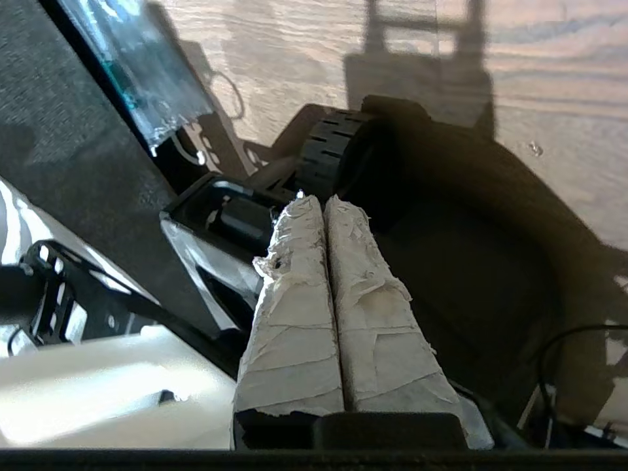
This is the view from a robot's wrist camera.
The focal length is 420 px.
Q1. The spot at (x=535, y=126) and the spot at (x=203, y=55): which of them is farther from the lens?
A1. The farther one is the spot at (x=203, y=55).

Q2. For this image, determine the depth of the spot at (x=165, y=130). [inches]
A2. Approximately 30 in.

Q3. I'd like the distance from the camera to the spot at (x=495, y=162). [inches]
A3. Approximately 18 in.

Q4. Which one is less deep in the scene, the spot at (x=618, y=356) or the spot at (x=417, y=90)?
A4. the spot at (x=417, y=90)

